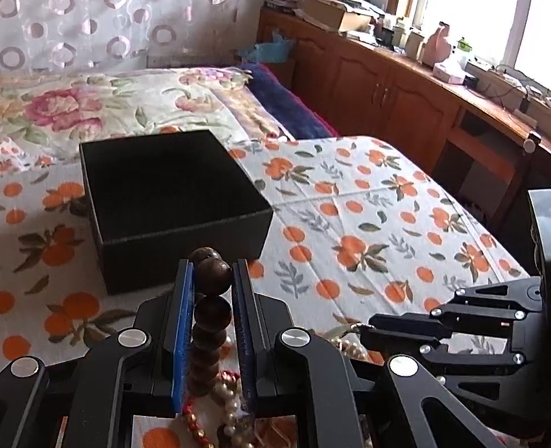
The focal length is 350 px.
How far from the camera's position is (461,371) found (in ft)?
0.561

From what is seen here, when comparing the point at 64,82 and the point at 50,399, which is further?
the point at 64,82

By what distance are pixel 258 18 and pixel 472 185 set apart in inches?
66.54

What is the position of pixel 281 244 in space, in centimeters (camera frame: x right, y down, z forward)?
(0.6, 1.9, 31.9)

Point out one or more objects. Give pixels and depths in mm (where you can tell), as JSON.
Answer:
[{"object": "orange-print cloth", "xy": [357, 205], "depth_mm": 395}, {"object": "brown wooden bead bracelet", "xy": [214, 308]}, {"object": "black box", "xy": [181, 250]}, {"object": "cluttered wooden cabinet", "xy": [386, 79], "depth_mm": 1467}]

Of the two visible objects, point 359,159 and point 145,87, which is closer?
point 359,159

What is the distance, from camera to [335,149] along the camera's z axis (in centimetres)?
48.2

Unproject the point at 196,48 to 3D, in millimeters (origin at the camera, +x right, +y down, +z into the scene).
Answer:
(-471, -1100, 1981)

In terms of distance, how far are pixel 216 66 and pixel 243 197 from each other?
6.870ft

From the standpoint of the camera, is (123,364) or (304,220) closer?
(123,364)

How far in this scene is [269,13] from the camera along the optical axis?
1.983m

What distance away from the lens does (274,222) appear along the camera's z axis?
338 mm

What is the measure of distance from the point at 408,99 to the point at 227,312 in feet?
4.987

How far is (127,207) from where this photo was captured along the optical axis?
29.7 cm

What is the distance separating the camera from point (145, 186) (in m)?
0.318

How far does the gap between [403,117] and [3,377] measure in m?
1.609

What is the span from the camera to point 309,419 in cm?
6.4

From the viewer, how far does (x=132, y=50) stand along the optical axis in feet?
5.895
